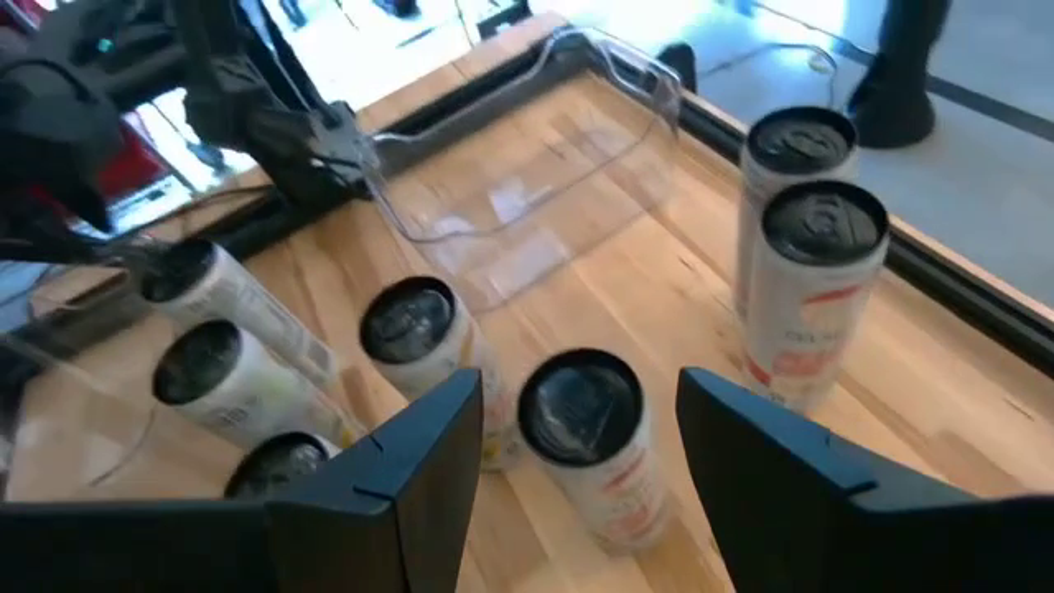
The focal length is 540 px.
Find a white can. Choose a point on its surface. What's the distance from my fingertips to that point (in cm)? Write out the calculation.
Where the fingertips would meet: at (588, 387), depth ≈ 10.9 cm
White can: at (203, 289), depth ≈ 34.0 cm
Ahead = object depth - fingertip depth = 34.0 - 10.9 = 23.1 cm
Right of the fingertips ≈ -22.5 cm
Down from the fingertips ≈ -2.3 cm
Total distance = √(ahead² + right² + down²) = √(23.1² + (-22.5)² + (-2.3)²) = 32.3 cm
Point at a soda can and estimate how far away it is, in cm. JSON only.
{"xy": [799, 147], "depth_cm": 28.0}
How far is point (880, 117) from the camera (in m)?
1.542
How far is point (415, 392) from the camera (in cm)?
28.0
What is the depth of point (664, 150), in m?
0.534
